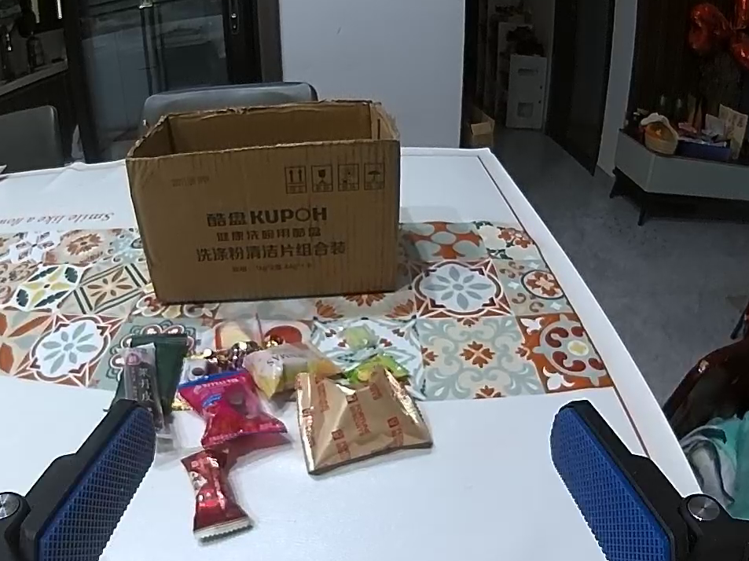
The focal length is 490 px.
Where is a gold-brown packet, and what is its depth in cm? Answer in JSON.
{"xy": [343, 425], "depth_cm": 28.5}
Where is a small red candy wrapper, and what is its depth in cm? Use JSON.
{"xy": [217, 514], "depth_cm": 24.6}
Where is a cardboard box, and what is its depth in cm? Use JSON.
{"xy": [251, 202], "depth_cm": 39.1}
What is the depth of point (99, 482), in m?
0.078
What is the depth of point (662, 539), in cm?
5.7
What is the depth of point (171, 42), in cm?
151.9
